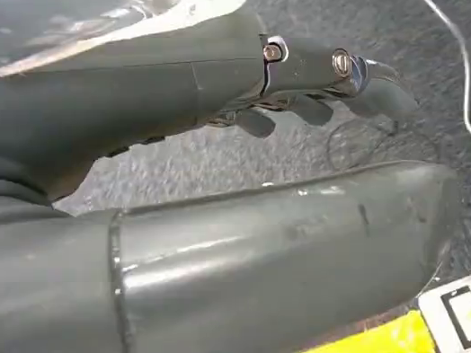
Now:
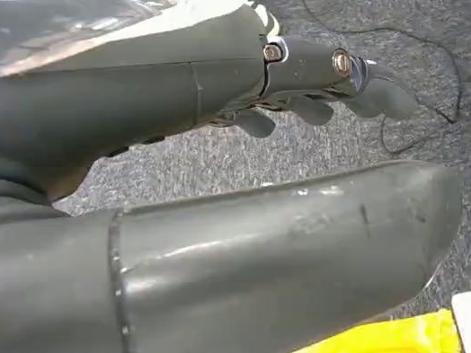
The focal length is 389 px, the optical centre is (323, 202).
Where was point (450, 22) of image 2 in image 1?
[377, 47]
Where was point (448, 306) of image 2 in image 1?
[416, 307]
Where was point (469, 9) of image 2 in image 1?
[391, 34]
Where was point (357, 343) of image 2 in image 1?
out of view
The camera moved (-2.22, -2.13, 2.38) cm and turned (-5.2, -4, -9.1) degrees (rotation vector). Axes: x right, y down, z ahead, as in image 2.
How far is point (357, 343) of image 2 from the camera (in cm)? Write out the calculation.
Same point in image 1: out of view, so can't triangulate
Depth by eye: about 54.7 cm
